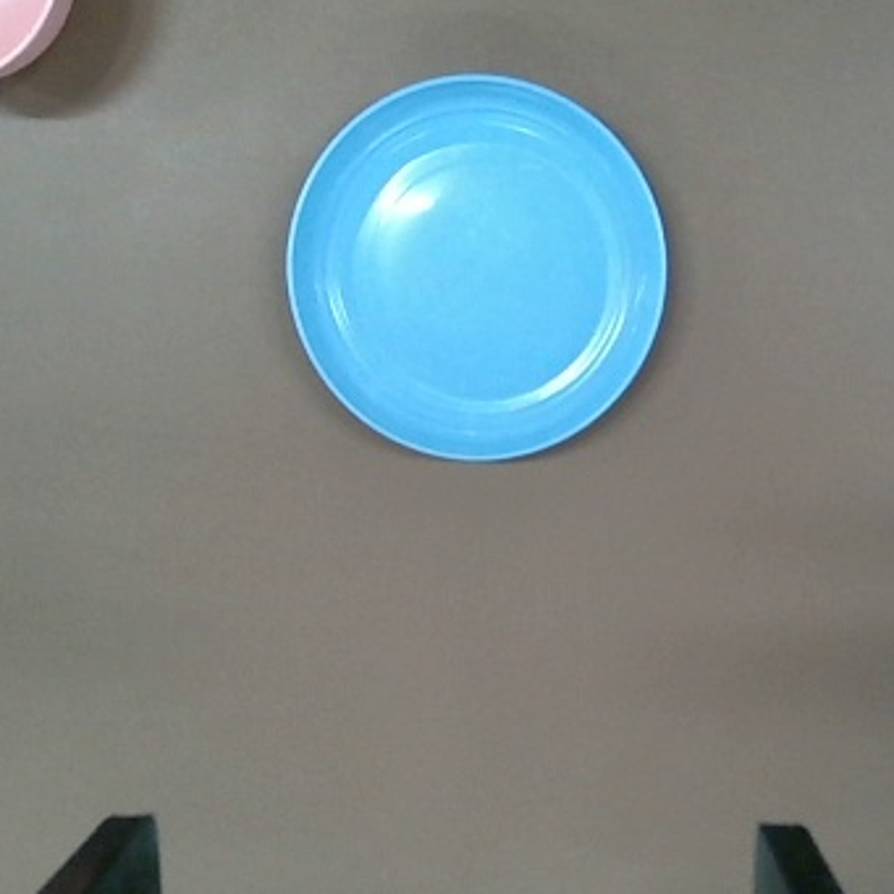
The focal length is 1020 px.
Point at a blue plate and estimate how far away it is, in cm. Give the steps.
Location: (478, 245)
Opposite edges: (477, 77), (477, 460)
Size in the image = 460 - 77 = 383 px
Physical size ≈ 20.0 cm
Distance = focal length * physical size / size in the image = 1020 * 20.0 / 383 = 53.3 cm
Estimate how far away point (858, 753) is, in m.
0.597
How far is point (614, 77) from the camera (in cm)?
53.1
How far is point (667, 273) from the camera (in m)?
0.549
